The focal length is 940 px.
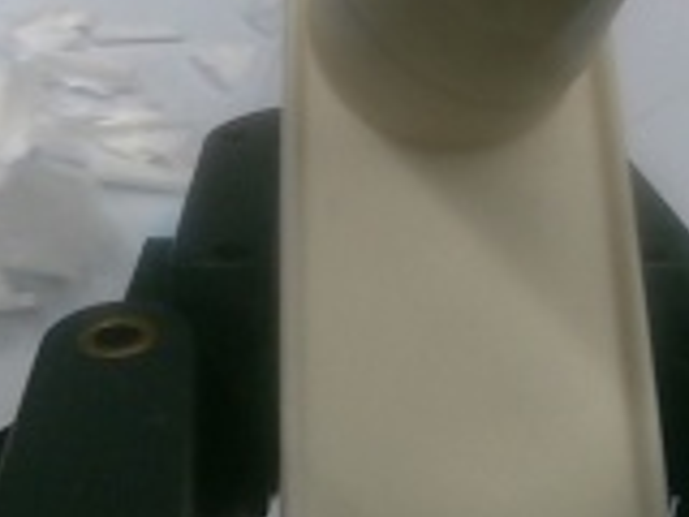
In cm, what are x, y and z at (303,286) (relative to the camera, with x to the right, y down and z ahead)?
(-0.3, 0.2, 7.9)

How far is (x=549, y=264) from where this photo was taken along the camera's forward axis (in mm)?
80

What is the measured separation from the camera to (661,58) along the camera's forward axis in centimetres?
32.0

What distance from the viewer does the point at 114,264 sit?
8.85 inches

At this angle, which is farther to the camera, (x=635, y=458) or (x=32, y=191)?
(x=32, y=191)

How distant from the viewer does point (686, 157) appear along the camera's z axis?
0.970 feet

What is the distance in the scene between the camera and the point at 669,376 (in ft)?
0.260

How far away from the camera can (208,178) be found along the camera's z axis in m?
0.094

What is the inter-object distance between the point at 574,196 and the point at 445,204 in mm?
12

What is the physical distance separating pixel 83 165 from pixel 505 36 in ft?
0.597

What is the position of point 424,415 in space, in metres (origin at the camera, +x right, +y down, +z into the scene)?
(0.006, 0.012, 0.074)

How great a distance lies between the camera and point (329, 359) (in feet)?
0.250

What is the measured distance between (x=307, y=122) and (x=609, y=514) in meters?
0.041

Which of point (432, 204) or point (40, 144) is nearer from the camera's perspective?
point (432, 204)

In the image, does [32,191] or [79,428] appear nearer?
[79,428]

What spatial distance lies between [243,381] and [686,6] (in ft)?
1.027

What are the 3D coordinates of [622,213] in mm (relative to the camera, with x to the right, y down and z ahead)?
(24, -4, 82)

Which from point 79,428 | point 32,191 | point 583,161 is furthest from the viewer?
point 32,191

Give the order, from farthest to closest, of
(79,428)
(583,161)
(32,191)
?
1. (32,191)
2. (583,161)
3. (79,428)

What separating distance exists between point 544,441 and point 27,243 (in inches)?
6.89

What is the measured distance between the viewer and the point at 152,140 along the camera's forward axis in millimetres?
248

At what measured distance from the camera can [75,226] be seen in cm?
22.8

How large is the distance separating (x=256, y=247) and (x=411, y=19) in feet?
0.081
